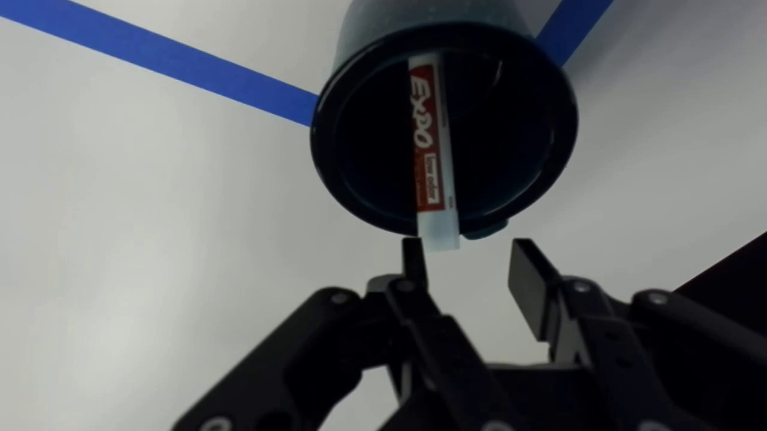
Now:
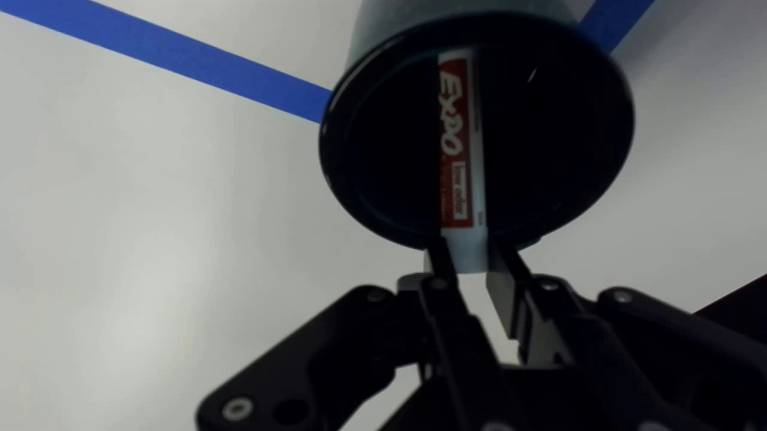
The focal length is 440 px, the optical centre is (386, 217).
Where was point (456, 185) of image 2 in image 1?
[429, 174]
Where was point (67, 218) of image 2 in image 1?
[55, 218]
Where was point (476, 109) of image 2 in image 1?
[442, 108]
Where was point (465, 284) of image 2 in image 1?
[441, 277]
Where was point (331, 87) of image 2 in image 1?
[318, 88]
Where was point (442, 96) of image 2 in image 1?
[413, 97]
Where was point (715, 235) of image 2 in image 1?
[667, 227]
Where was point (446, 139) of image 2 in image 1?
[418, 134]
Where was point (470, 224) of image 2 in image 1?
[441, 207]
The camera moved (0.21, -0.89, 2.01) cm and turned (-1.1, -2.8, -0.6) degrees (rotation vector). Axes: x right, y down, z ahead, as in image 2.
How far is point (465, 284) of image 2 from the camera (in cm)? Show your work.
Same point in image 1: (441, 277)
Lens distortion: small
Corrected for the turn = (441, 277) rotated by (1.1, 2.8, 0.6) degrees = (462, 270)
Disparity in y = 270 - 284 = -14 px
Pixels from centre = 270 - 217 = 53 px
Depth = (focal length * move down - pixels from centre * move ahead) / disparity = (440 * (-0.89) - 53 * 2.01) / (-14) = (-391.6 - 106.53) / (-14) = -498.13 / (-14) = 35.6 cm
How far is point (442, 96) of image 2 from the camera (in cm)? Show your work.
Same point in image 1: (413, 97)
Lens distortion: small
Corrected for the turn = (413, 97) rotated by (1.1, 2.8, 0.6) degrees = (436, 88)
Disparity in y = 88 - 96 = -8 px, too small to triangulate
Depth ~ 17.0 cm
